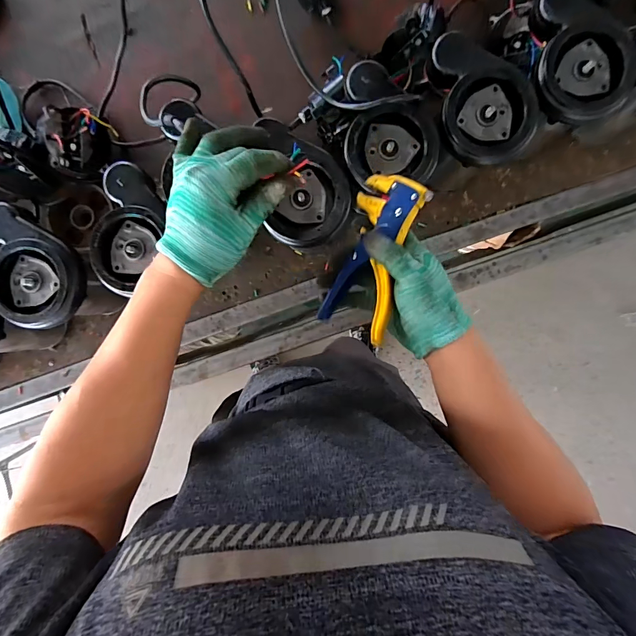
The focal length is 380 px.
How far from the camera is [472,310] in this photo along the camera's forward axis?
142.9 centimetres

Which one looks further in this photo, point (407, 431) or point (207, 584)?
point (407, 431)

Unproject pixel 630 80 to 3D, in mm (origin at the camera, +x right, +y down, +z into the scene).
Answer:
(378, -287, 457)

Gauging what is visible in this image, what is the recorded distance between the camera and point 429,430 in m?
0.386

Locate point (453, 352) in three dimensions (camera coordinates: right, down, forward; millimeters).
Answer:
(133, 34, 368)

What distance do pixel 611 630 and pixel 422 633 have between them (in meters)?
0.118

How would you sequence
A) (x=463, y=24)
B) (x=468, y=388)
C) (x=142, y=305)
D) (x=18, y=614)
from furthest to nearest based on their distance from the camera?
(x=463, y=24)
(x=468, y=388)
(x=142, y=305)
(x=18, y=614)

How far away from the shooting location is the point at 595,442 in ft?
4.539

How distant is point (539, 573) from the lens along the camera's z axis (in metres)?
0.221

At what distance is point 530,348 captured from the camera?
136.8 centimetres

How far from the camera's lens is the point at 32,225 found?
19.40 inches

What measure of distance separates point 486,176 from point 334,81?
11.50 inches

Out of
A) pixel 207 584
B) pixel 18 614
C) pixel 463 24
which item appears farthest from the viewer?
pixel 463 24

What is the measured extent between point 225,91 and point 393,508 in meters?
0.673

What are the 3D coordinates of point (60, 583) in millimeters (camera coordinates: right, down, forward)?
(-177, 182, 259)

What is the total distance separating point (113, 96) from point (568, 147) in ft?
2.520

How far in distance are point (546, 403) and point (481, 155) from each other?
120.2cm

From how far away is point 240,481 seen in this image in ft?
0.998

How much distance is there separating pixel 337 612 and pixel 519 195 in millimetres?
675

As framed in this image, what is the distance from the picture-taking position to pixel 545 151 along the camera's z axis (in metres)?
0.629

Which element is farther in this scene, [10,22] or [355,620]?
[10,22]

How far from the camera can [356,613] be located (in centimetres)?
19.2

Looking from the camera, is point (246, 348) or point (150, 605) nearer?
point (150, 605)
